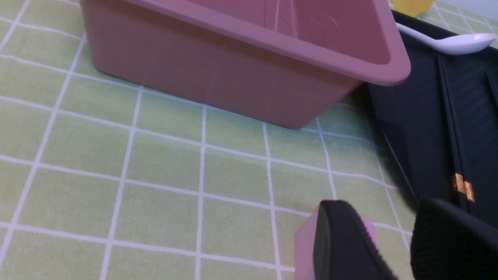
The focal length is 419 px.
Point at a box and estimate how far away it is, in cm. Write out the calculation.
Pixel: (224, 61)
Edges: (88, 41), (402, 41)
Apparent size = 402 - 88 = 314 px
Physical size ~ 20.7 cm
Distance = focal length * physical size / apparent size = 419 * 20.7 / 314 = 27.6 cm
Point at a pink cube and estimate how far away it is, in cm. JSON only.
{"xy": [305, 247], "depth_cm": 24.0}
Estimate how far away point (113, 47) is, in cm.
26.9
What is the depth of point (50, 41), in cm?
30.4
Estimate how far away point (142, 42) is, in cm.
26.1
